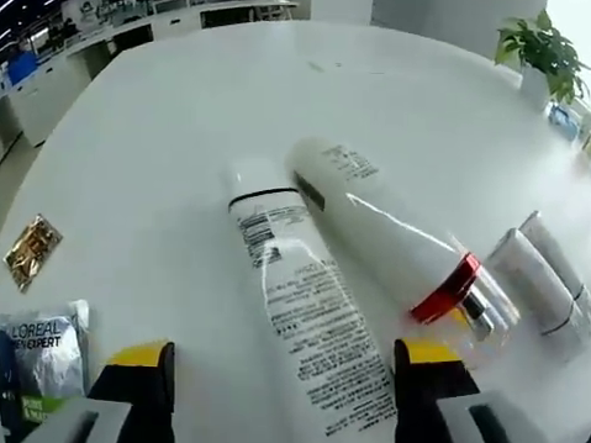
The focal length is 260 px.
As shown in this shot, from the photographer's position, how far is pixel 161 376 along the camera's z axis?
7.4 cm

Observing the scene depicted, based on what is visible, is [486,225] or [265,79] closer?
[486,225]

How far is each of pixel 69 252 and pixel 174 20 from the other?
2096 millimetres

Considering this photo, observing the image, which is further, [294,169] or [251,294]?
[294,169]

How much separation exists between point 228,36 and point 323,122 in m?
0.504

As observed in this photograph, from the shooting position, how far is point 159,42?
55.8 cm

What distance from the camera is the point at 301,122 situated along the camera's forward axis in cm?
23.9

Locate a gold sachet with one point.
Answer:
(32, 248)

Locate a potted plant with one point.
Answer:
[545,54]

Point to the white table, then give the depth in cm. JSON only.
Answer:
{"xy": [181, 133], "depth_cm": 22.5}

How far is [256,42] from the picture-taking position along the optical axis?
0.463 meters

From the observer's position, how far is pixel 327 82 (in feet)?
1.023

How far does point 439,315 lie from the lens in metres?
0.108

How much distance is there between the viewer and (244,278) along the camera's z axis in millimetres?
138

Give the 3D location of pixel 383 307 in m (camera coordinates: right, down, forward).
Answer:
(0.048, 0.046, 0.130)

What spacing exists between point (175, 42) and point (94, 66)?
218.8 cm

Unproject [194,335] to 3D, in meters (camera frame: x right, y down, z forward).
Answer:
(-0.051, 0.058, 0.116)

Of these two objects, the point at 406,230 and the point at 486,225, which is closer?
the point at 406,230

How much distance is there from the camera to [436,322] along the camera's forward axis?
0.400ft

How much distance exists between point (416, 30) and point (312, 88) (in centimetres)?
302.7
